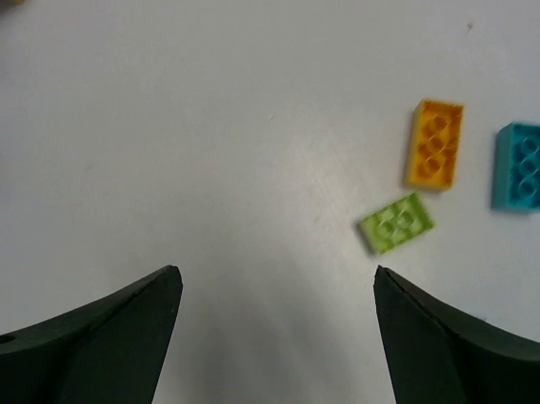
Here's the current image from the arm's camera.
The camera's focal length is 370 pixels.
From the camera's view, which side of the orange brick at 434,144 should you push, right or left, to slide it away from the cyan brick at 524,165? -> right
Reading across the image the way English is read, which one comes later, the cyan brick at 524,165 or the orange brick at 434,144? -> the cyan brick
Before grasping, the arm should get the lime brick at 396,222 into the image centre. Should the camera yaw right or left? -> right
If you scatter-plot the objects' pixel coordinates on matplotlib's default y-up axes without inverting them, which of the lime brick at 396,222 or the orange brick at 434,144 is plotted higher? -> the lime brick
